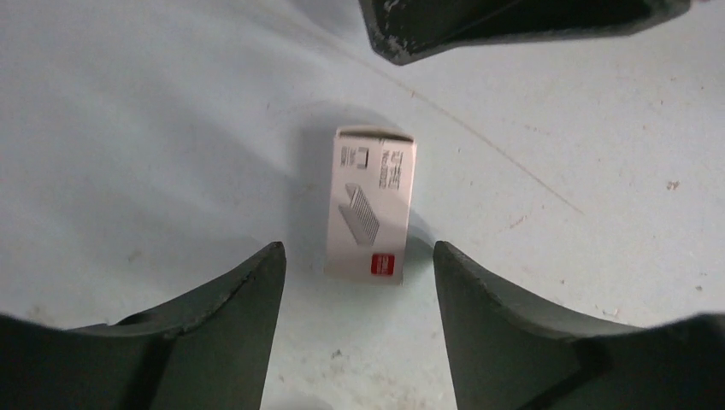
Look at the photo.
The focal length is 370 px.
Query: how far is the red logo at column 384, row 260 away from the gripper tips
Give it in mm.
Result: roughly 15 millimetres
